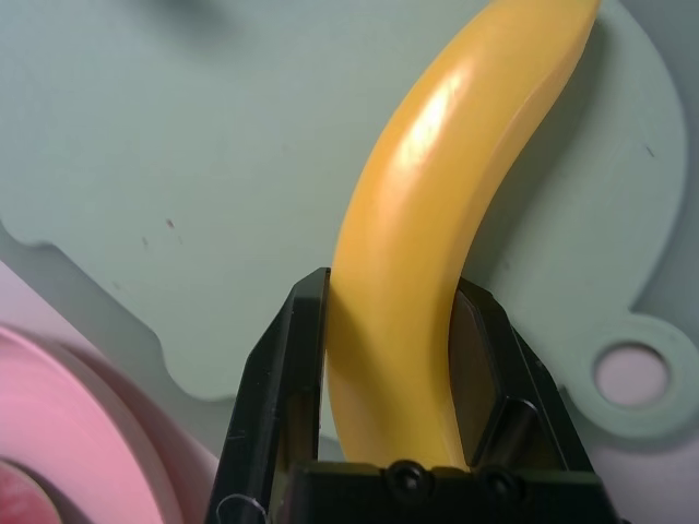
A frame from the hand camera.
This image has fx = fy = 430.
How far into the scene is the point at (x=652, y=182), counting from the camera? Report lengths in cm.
Close to 11.3 cm.
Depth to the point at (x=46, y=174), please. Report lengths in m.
I'd say 0.184 m.
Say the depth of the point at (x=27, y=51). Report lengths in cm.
Depth: 18.4 cm.
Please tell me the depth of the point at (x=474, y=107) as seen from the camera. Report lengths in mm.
Estimated at 96 mm.
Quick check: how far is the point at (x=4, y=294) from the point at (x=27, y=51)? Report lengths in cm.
About 10.6 cm.
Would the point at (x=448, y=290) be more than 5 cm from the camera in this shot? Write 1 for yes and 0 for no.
1
